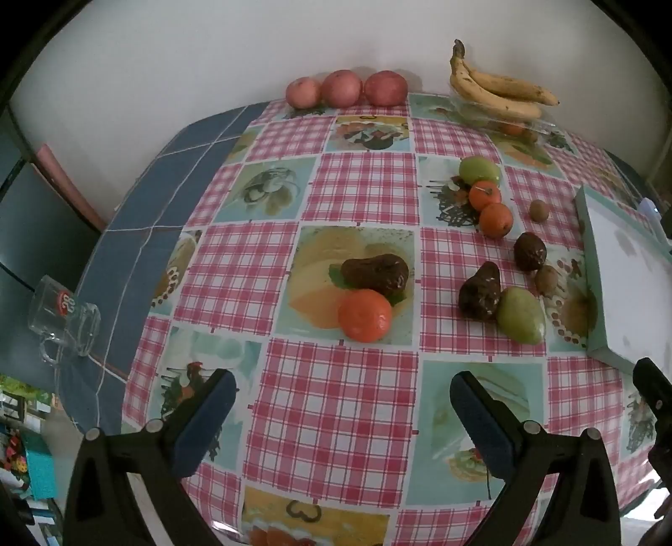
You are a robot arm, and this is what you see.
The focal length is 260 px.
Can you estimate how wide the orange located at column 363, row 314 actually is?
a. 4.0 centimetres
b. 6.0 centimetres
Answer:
a
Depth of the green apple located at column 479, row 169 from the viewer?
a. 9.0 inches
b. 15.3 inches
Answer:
a
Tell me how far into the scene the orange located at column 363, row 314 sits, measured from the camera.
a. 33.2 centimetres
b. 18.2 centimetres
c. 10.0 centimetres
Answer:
b
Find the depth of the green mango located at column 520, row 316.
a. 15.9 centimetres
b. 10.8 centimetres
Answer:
a
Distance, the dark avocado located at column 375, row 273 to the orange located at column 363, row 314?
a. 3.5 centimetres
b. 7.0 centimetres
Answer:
a
